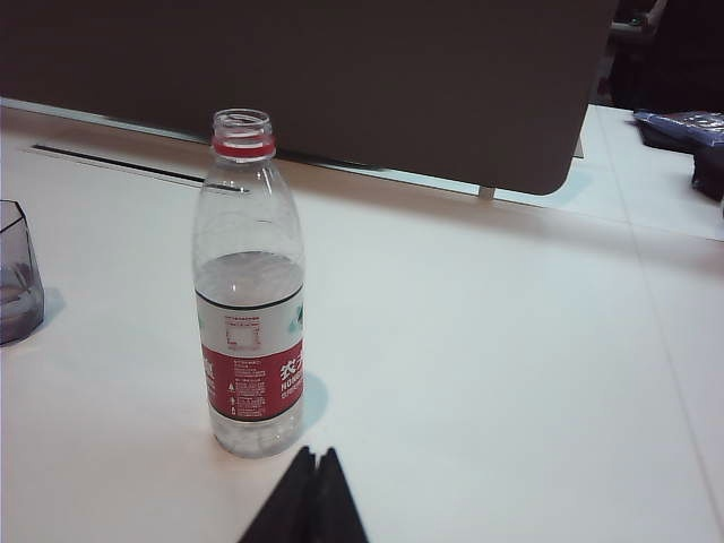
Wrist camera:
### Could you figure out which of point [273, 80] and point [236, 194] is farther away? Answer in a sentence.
My answer is point [273, 80].

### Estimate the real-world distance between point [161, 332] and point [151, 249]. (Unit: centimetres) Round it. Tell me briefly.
Approximately 15 cm.

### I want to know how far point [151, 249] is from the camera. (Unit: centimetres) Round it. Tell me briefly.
58 cm from the camera.

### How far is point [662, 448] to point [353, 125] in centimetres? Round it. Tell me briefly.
Around 57 cm.

